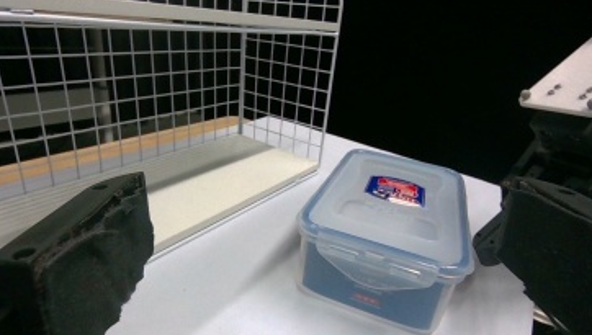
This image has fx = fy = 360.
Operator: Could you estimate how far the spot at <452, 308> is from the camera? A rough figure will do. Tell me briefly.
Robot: Looks like 29 centimetres.
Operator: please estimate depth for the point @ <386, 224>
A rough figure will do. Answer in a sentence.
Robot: The depth is 27 centimetres.
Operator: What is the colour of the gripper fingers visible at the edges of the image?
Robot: Black.
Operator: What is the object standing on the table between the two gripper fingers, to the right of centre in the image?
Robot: It is a plastic food storage container with a clip-on lid.
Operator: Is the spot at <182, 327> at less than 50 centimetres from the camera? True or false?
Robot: true
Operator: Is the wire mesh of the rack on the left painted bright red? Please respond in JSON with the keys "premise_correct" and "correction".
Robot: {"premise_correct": false, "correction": "The wire mesh of the rack is white or light grey, not bright red."}
